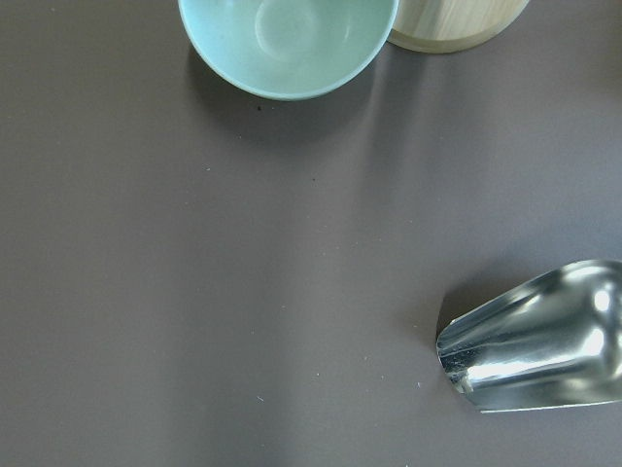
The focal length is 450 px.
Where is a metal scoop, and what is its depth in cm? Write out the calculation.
Location: (544, 341)
Opposite edges: (527, 282), (536, 409)
Size in pixels = √((536 - 527)² + (409 - 282)²) = 127 px
Actual size ≈ 9.4 cm
Depth = focal length × actual size / size in pixels = 450 × 9.4 / 127 = 33.3 cm
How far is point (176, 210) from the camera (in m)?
0.335
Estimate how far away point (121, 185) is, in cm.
33.5
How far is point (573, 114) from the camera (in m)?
0.327
